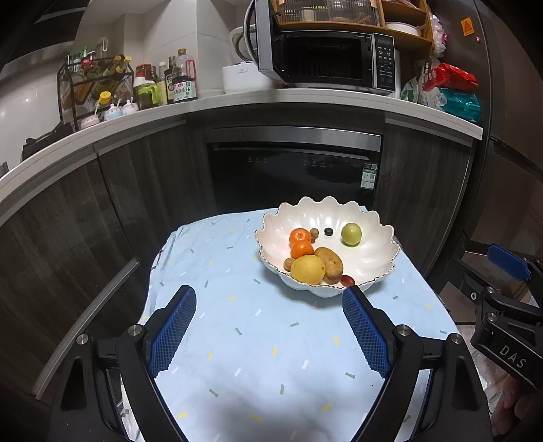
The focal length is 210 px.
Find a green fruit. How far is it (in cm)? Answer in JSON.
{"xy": [351, 234], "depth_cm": 42.5}
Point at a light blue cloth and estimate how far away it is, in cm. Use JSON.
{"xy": [274, 339], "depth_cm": 28.7}
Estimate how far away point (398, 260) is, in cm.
39.0
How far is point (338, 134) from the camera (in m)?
0.530
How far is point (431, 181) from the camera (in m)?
0.489
